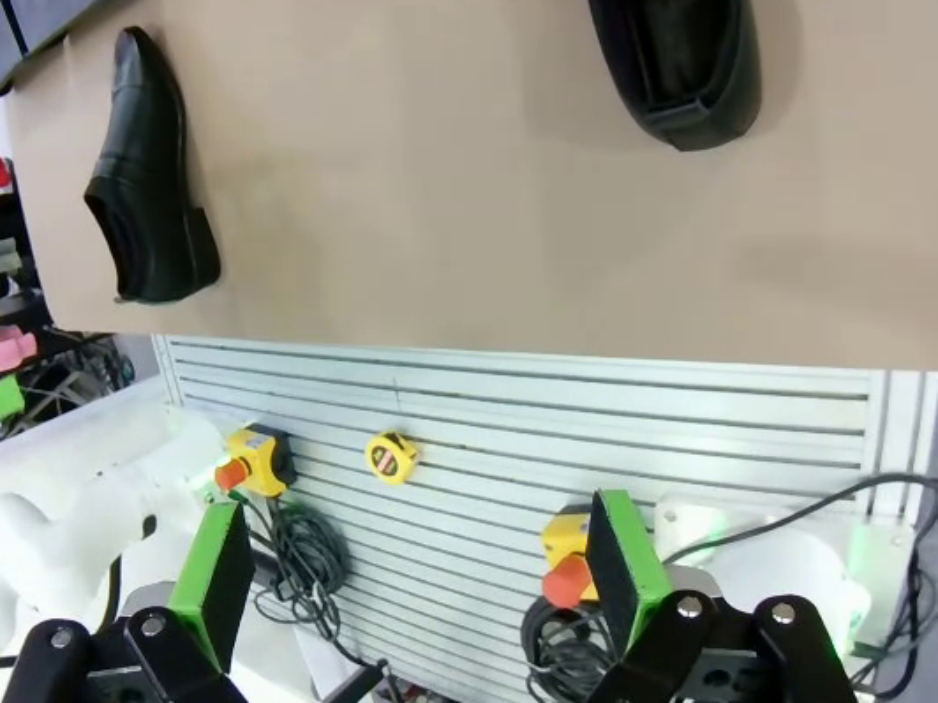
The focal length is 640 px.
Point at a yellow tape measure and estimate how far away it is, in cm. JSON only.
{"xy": [392, 457], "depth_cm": 72.2}
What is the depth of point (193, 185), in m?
0.588
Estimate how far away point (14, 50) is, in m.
0.633
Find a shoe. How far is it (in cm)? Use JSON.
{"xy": [159, 236], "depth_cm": 54.2}
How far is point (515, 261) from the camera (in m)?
0.408
